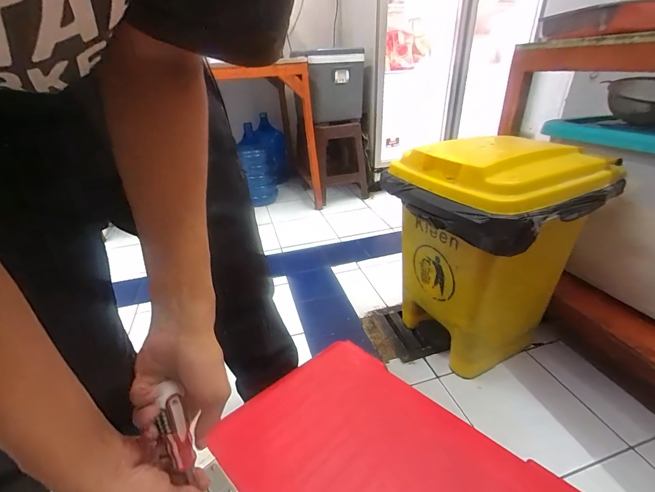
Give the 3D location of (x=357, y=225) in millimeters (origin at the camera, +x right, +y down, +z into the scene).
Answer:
(201, -136, 2133)

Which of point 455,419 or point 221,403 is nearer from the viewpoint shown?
point 221,403

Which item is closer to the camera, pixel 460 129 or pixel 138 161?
pixel 138 161

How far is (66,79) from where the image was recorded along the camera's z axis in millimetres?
224

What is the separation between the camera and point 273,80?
2.306m

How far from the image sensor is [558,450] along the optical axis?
772 mm

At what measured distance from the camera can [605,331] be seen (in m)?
0.925

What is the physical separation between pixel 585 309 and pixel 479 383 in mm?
463

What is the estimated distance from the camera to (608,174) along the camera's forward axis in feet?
2.563

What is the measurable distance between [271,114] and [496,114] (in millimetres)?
1465

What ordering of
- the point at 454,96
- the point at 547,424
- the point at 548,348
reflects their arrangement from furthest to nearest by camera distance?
the point at 454,96 > the point at 548,348 > the point at 547,424

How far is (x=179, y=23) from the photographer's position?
9.25 inches

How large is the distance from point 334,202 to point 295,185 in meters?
0.301

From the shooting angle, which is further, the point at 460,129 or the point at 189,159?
the point at 460,129

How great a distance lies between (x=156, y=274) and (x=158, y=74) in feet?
0.573

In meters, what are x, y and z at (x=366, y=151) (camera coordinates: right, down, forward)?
(0.249, -0.597, 2.051)

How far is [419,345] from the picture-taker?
104.4 cm

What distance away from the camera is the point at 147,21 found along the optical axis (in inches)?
8.79

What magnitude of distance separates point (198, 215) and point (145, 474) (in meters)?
0.253

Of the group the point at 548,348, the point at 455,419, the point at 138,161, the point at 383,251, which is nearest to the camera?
the point at 138,161

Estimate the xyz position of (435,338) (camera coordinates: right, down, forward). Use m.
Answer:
(0.336, 0.287, 1.006)

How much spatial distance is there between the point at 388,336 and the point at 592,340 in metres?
0.600

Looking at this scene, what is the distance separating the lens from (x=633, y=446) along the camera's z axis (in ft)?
2.558
